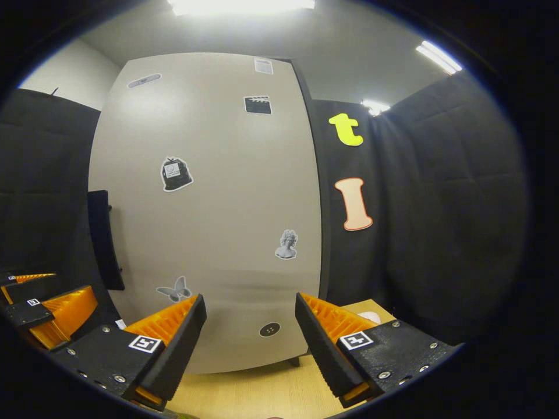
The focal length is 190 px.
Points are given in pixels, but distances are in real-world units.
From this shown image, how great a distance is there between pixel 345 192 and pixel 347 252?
0.333 m

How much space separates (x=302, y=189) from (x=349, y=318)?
0.212m

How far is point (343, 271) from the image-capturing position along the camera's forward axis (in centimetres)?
82.1

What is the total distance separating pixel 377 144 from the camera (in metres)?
0.968

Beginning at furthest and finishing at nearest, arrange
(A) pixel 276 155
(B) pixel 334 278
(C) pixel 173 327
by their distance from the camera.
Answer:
(B) pixel 334 278 > (A) pixel 276 155 > (C) pixel 173 327

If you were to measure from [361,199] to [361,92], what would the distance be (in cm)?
98.0

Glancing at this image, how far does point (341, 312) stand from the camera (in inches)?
4.06

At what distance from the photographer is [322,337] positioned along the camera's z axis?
7.8 cm

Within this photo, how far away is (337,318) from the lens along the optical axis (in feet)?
0.322

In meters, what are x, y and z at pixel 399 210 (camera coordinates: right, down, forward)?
(0.657, 0.004, 0.862)

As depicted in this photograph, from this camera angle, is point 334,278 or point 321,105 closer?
point 334,278

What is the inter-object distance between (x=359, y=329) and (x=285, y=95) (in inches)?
14.51

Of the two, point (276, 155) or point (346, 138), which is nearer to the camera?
point (276, 155)

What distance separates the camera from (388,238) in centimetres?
89.0

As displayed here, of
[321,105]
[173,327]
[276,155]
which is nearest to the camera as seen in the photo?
[173,327]

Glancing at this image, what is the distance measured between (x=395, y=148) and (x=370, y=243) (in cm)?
63.0

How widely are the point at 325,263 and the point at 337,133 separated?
938 mm

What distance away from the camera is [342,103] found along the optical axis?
1.010 meters

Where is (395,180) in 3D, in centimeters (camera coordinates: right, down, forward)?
(65.5, -18.5, 88.6)

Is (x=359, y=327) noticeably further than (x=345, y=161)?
No

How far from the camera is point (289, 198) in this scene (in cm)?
26.5

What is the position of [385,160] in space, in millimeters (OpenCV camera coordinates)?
(632, -318, 934)

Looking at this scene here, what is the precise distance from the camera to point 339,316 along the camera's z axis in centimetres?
10.0
